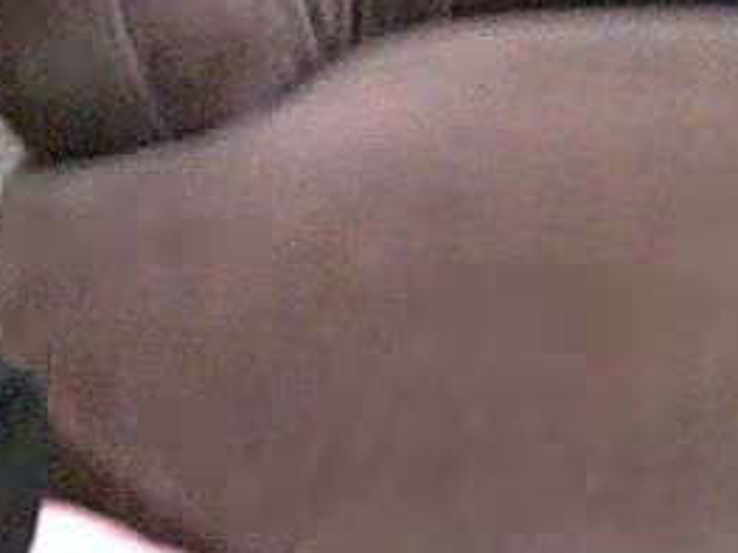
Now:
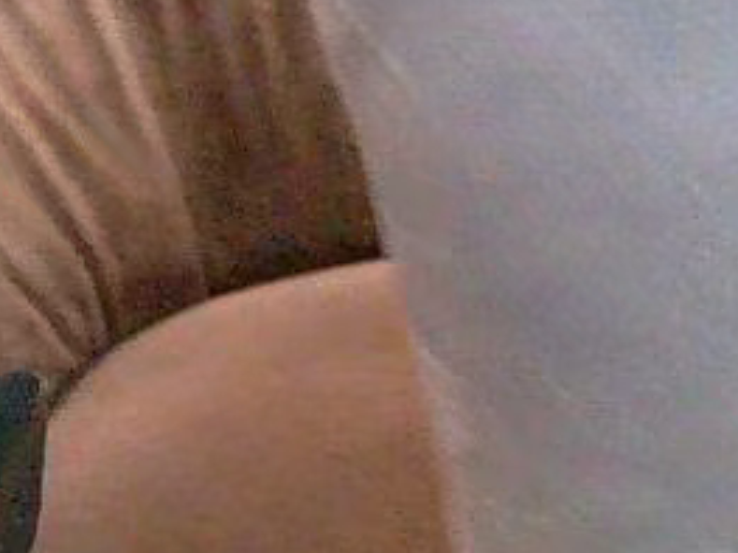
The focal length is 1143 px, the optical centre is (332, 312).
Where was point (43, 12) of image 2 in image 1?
out of view
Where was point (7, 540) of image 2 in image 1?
on the gripper
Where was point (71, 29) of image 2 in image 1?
out of view
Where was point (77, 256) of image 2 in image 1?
out of view
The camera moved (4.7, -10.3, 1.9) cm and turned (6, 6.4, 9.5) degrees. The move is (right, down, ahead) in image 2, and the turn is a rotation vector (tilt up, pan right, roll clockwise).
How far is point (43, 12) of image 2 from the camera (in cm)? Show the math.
In image 1: out of view, so can't triangulate
Depth by eye ~ 63.0 cm
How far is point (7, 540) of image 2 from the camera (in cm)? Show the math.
In image 1: it moves with the camera, so can't triangulate
Depth by eye ~ 9.7 cm
